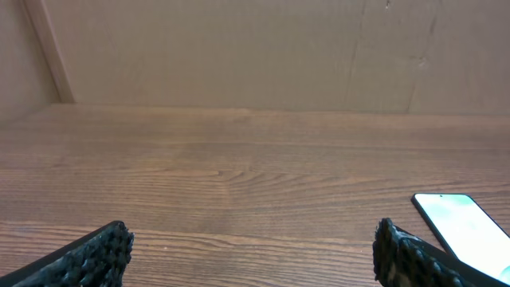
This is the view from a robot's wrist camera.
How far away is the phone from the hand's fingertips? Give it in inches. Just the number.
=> 12.5
